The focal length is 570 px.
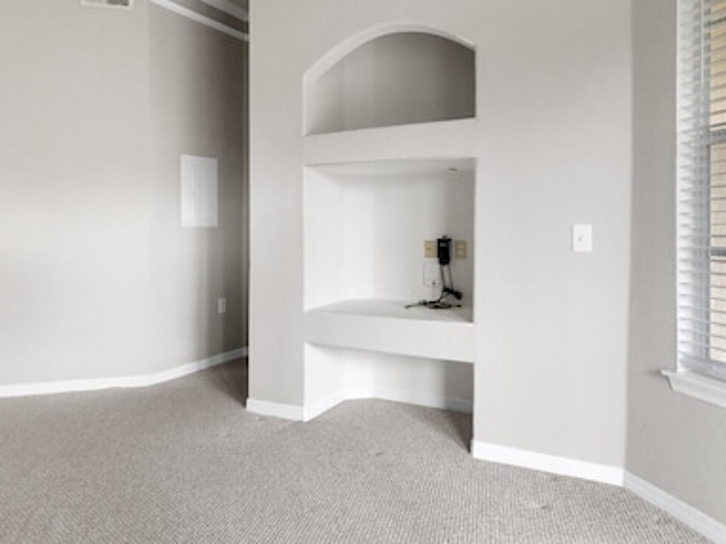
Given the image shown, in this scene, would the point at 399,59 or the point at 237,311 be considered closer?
the point at 399,59

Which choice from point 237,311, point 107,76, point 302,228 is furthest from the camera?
point 237,311

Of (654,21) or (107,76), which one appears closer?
(654,21)

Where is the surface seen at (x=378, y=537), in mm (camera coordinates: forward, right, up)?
(2241, 56, -981)

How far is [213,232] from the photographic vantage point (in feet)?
15.3

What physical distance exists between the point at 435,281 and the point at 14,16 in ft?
10.8

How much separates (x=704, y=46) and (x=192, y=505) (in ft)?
9.02

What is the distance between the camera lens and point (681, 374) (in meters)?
2.28

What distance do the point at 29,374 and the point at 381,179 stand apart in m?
2.72

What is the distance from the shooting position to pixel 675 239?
2.27 meters

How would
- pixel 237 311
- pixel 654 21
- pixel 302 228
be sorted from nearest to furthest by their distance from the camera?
pixel 654 21 < pixel 302 228 < pixel 237 311

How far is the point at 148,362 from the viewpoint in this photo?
421cm

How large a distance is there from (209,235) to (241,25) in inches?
73.1

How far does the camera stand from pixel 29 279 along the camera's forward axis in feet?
12.8

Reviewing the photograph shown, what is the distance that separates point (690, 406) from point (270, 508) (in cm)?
171

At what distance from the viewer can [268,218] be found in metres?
3.41

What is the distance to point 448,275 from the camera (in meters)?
3.61

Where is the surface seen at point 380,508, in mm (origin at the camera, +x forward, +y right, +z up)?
(2453, 70, -963)

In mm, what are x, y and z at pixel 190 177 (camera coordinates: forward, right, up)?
(4398, -1336, 741)

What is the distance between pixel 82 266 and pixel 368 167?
2182 millimetres

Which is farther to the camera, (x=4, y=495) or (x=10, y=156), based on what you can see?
(x=10, y=156)

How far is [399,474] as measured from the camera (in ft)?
9.07

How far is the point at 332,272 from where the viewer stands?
3611 mm
